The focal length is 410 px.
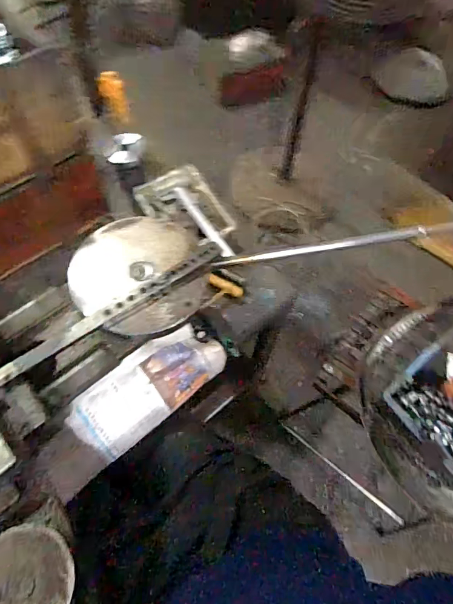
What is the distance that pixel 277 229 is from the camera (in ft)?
5.679

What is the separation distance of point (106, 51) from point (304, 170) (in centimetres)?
110.1

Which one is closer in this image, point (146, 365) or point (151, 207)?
point (146, 365)

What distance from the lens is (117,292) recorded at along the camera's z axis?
577 millimetres

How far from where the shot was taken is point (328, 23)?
1.586 metres

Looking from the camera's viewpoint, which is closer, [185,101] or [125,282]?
[125,282]

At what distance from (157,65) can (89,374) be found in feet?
6.151

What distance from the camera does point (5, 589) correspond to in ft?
1.295

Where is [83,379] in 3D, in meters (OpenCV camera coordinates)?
(-0.192, 0.105, 0.556)

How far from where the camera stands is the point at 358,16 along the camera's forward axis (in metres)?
1.516

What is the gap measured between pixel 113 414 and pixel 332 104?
4.908 ft

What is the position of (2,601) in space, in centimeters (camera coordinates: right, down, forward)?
(-21.3, 28.5, 39.2)

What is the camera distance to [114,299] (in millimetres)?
566

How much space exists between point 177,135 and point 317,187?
883mm

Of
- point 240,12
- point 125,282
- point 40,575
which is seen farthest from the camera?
point 240,12

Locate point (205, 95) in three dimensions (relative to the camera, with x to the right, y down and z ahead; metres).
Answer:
(-0.108, -1.035, 2.063)

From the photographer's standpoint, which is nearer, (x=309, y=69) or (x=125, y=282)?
(x=125, y=282)

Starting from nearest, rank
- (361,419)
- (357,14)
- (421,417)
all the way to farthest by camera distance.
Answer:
(421,417), (361,419), (357,14)

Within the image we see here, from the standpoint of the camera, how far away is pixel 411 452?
2.293ft

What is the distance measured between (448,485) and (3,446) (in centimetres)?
66.1

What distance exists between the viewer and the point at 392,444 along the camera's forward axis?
2.311 ft

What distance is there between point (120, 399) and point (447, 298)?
0.619 meters

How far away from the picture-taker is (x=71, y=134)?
65.4 centimetres
